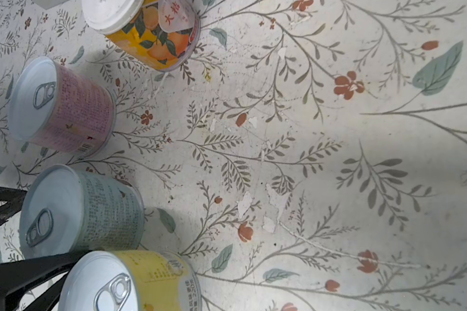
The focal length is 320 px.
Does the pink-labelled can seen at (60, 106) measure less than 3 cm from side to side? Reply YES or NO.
NO.
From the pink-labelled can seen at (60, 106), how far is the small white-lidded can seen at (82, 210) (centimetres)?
About 9.7 cm.
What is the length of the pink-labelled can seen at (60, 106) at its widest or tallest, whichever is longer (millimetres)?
It's 97 mm long.
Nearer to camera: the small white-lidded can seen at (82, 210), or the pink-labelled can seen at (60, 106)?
The small white-lidded can.
